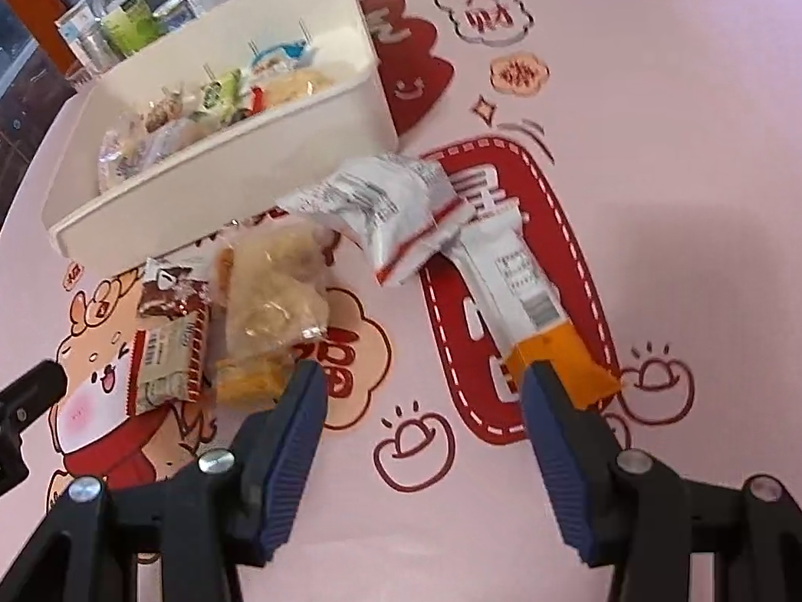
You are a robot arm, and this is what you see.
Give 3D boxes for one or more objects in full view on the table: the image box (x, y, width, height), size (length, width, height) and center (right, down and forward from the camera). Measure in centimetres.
white orange snack package: [278, 153, 197, 132], [9.1, 7.5, 6.3], [-1.1, -5.3, 27.6] cm
red beige snack packet: [128, 308, 81, 108], [8.5, 6.2, 2.3], [-16.5, 4.9, 30.0] cm

